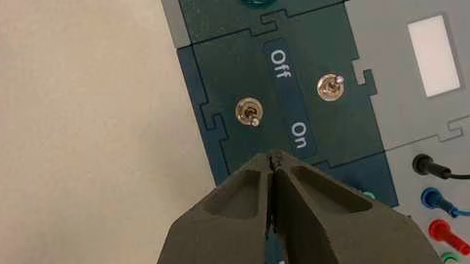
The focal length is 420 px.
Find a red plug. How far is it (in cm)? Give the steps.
Location: (439, 230)
Edges: (431, 222), (465, 255)
Span in pixels = sqrt((465 - 431)^2 + (255 - 222)^2) = 47 px
True span ≈ 2.8 cm
Depth = focal length * true span / span in pixels = 420 * 2.8 / 47 = 25.0 cm
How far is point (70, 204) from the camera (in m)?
0.333
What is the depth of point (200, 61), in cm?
25.2
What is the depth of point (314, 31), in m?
0.257
